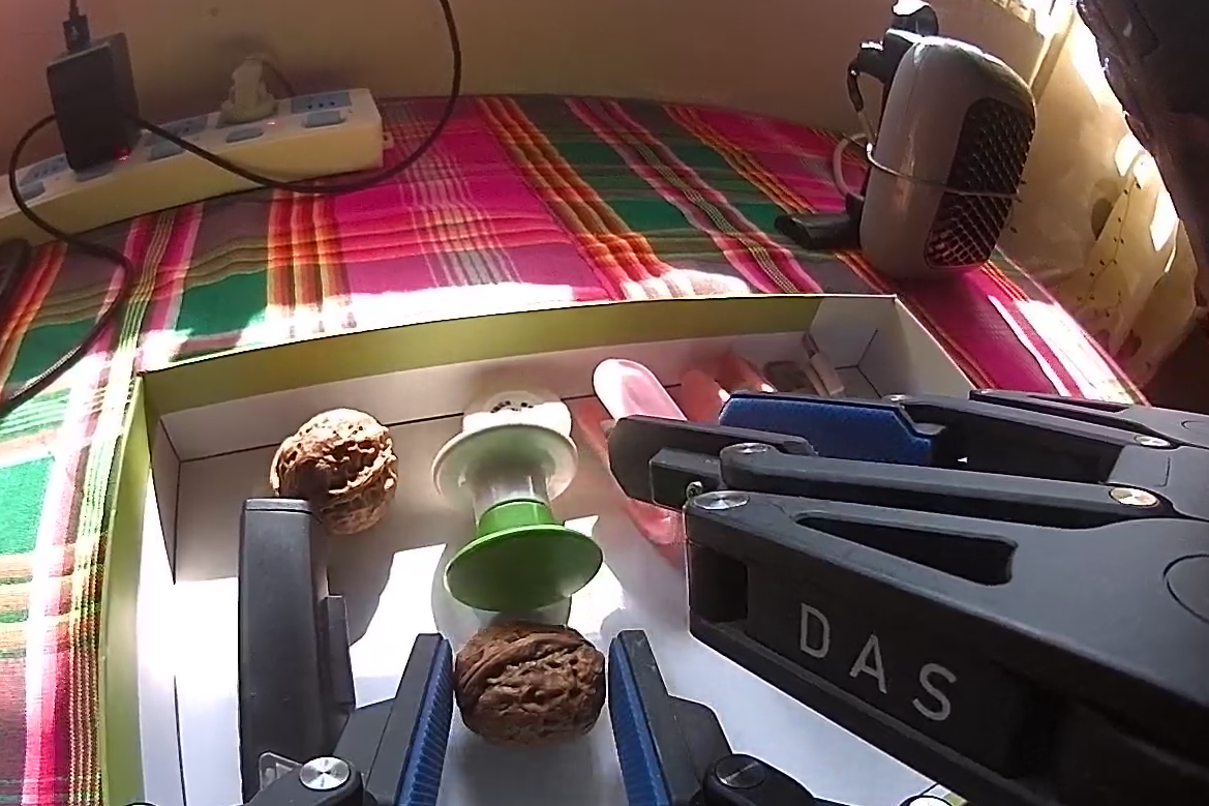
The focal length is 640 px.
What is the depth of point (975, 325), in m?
0.27
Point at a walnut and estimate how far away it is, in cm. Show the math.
Position in the image: (529, 682)
Edges: (530, 622), (530, 746)
Size in pixels = 746 - 622 = 124 px
Real size ≈ 2.3 cm
Depth = focal length * real size / size in pixels = 640 * 2.3 / 124 = 11.9 cm
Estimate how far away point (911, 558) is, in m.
0.06
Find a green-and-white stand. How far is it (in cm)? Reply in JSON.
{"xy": [518, 501], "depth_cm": 13.4}
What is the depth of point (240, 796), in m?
0.11
